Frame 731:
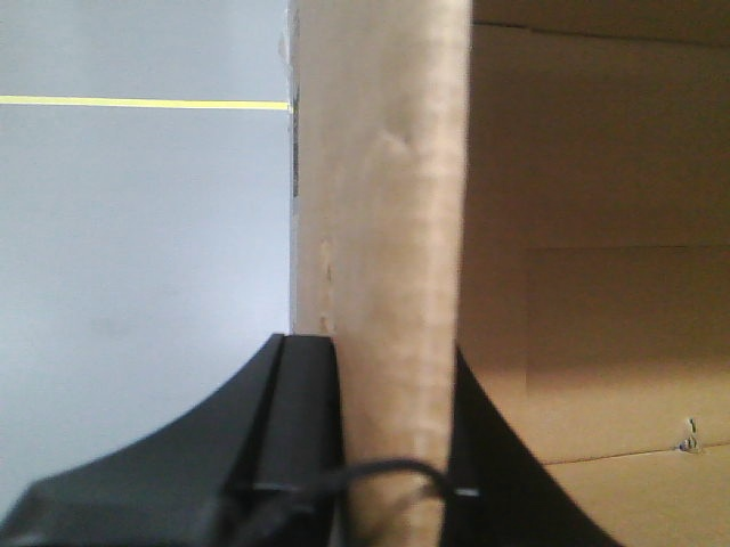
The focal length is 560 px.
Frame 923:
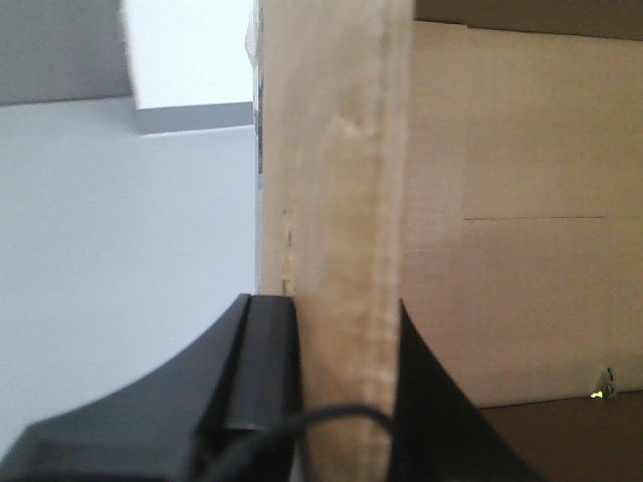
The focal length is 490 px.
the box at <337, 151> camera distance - 7.8 centimetres.
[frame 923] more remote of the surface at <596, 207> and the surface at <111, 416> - The surface at <596, 207>.
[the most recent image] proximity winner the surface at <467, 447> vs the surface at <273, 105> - The surface at <467, 447>.
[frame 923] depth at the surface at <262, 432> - 7.0 centimetres.
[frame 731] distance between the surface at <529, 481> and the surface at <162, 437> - 4.6 centimetres.
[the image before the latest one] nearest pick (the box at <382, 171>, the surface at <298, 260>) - The box at <382, 171>.
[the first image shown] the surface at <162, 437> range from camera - 7.3 centimetres.
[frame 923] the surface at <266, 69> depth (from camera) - 19.8 centimetres.
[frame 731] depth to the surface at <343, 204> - 10.4 centimetres.
